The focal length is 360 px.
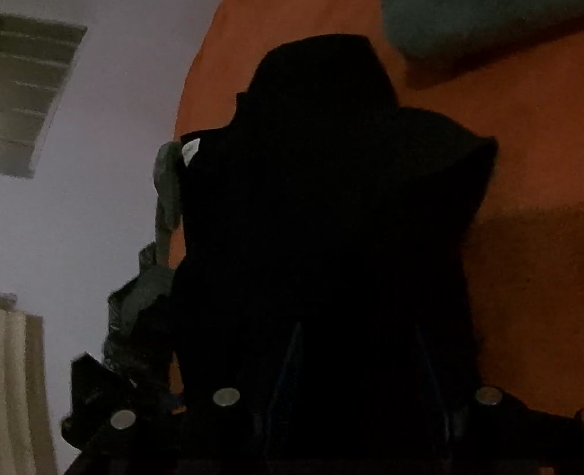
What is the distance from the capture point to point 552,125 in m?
0.122

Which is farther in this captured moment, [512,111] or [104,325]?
[104,325]

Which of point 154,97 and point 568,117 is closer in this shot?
point 568,117

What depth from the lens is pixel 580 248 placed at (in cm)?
10.8

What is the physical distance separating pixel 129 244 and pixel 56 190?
310mm

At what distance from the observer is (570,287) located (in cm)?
11.1

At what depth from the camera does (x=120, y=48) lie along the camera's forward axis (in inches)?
41.04

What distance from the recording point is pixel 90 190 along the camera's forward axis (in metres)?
0.954

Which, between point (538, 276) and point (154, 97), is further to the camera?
point (154, 97)

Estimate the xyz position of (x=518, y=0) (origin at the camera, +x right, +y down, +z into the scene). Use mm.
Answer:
(97, -110, 111)

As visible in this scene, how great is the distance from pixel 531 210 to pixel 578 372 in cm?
7.6

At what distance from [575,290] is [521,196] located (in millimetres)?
51

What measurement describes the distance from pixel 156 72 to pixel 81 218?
540 millimetres

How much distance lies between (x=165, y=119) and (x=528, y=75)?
1.116 meters

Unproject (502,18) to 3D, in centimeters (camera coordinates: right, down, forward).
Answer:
(9.4, -10.5, 12.2)

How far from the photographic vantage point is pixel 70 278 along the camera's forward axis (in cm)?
89.3

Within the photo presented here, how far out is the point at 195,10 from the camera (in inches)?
37.21

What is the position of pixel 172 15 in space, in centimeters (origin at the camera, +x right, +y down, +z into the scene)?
(-43.3, -71.7, 97.1)

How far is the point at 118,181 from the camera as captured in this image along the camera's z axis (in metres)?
0.988

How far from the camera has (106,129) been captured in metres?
0.998

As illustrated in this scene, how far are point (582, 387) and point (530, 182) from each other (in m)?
0.095
